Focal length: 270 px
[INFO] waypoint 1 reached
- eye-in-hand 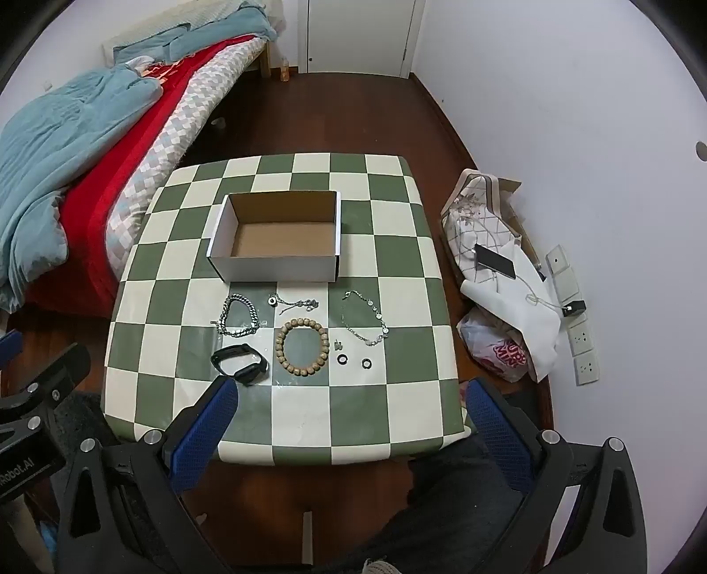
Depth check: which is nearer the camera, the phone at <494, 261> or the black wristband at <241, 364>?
The black wristband.
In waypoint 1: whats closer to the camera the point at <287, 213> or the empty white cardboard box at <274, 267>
The empty white cardboard box at <274, 267>.
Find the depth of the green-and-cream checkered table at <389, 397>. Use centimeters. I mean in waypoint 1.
34 cm.
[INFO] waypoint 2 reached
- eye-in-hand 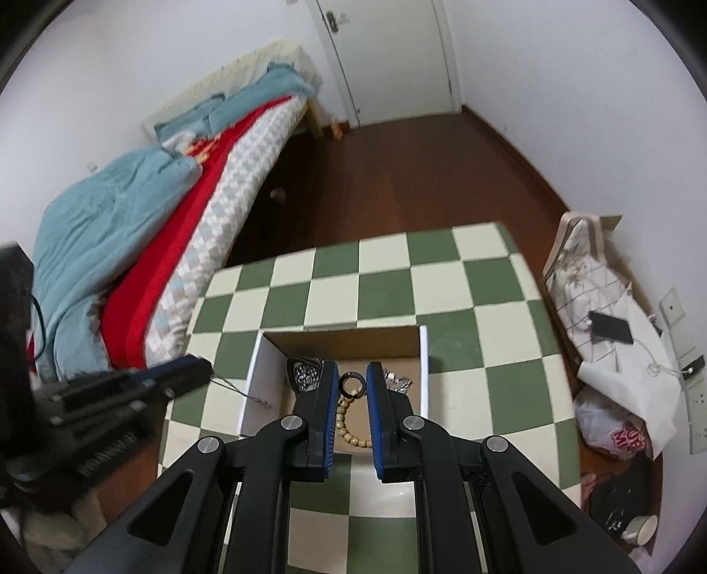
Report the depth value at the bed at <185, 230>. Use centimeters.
58 cm.
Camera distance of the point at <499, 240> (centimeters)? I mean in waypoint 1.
79 cm.
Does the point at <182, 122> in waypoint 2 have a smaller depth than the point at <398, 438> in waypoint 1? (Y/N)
N.
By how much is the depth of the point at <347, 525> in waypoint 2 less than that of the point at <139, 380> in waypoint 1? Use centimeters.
10 cm.
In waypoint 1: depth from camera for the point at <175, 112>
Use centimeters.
57 cm.
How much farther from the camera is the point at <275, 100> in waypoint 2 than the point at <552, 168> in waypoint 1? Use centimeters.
66 cm.
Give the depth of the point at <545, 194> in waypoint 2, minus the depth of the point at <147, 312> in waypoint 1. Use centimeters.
60 cm.
